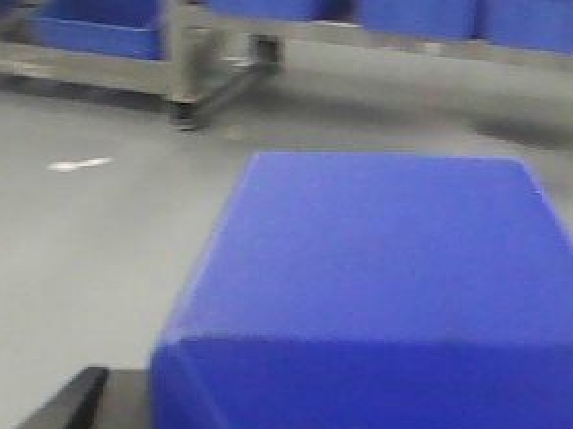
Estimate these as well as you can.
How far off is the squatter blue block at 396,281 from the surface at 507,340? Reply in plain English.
It's about 1.5 centimetres.
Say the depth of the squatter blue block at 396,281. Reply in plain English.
The depth is 9.5 centimetres.
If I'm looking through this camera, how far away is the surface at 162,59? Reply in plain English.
276.0 centimetres from the camera.
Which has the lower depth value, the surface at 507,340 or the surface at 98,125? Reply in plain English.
The surface at 507,340 is in front.
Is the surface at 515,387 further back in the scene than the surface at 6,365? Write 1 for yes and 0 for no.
0
